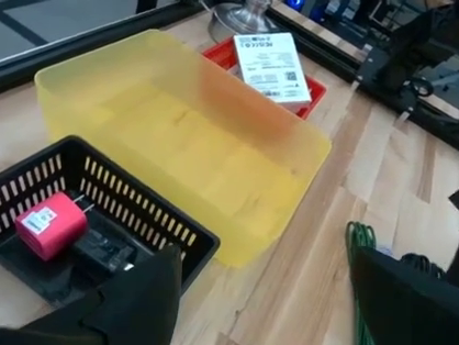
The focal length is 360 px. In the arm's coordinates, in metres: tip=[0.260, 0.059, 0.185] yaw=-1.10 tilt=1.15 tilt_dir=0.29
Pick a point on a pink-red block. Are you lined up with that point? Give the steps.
Pink-red block: pixel (49, 224)
Going straight down, the gripper lands: below the image
Error right in the image ≈ -0.100 m
Error up in the image ≈ 0.106 m
Image right, in the arm's axes = (cos(yaw), sin(yaw)) = (cos(-1.10), sin(-1.10)) = (0.454, -0.891)
Image up, in the arm's axes = (-sin(yaw), cos(yaw)) = (0.891, 0.454)
Move = error right × image right + error up × image up = -0.100 × (0.454, -0.891) + 0.106 × (0.891, 0.454) = (0.049, 0.137) m
Target = tip + move = (0.260, 0.059) + (0.049, 0.137) = (0.309, 0.196) m
Length of the move = √(0.049² + 0.137²) = 0.145 m
Lined up (within 0.02 m)? 0.145 ≥ 0.02, so no
